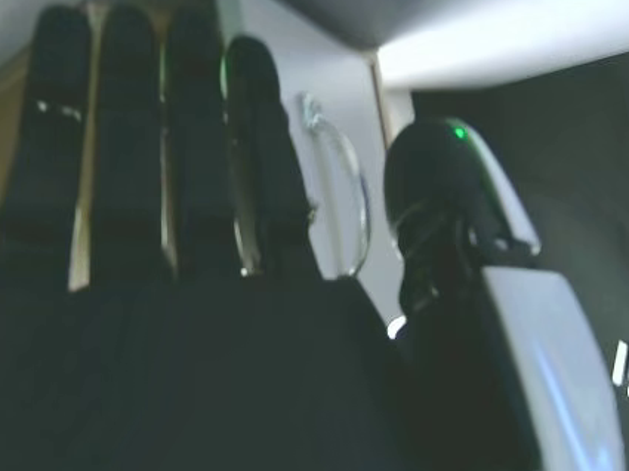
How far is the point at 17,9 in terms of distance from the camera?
24.9 centimetres

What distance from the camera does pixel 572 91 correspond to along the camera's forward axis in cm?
80.1

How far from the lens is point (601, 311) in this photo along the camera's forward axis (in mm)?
896

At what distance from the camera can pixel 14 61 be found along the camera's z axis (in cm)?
31.8
